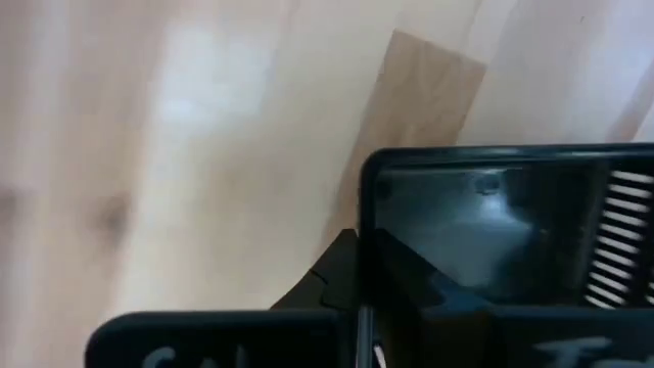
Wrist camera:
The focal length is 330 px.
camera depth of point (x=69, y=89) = 13.6 cm.
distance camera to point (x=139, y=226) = 15.4 cm.
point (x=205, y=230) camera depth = 15.8 cm.
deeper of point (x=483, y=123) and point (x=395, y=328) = Point (x=483, y=123).
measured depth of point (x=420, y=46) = 14.7 cm.
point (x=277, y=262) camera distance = 16.6 cm.
